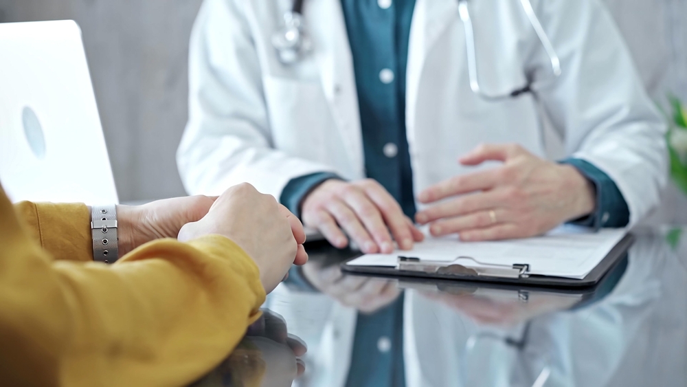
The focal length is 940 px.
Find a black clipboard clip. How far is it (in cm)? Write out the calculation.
Location: (463, 268)
Opposite edges: (397, 264), (527, 272)
Size in pixels = sqrt((527 - 397)**2 + (272 - 264)**2) = 130 px
Actual size ~ 11.1 cm
Depth = focal length * actual size / size in pixels = 940 * 11.1 / 130 = 80.3 cm
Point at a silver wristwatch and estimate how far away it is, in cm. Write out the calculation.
Location: (104, 234)
Opposite edges: (102, 205), (106, 262)
Size in pixels = sqrt((106 - 102)**2 + (262 - 205)**2) = 57 px
Actual size ~ 4.5 cm
Depth = focal length * actual size / size in pixels = 940 * 4.5 / 57 = 74.2 cm
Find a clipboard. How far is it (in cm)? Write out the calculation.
Location: (495, 271)
Opposite edges: (343, 271), (625, 254)
Size in pixels = sqrt((625 - 343)**2 + (271 - 254)**2) = 283 px
Actual size ~ 23.9 cm
Depth = focal length * actual size / size in pixels = 940 * 23.9 / 283 = 79.4 cm
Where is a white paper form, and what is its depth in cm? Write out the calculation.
Location: (530, 252)
Opposite edges: (349, 262), (625, 234)
Size in pixels = sqrt((625 - 349)**2 + (262 - 234)**2) = 277 px
Actual size ~ 26.2 cm
Depth = focal length * actual size / size in pixels = 940 * 26.2 / 277 = 88.9 cm
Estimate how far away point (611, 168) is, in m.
1.099
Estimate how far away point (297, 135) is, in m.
1.308
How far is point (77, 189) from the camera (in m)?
0.802
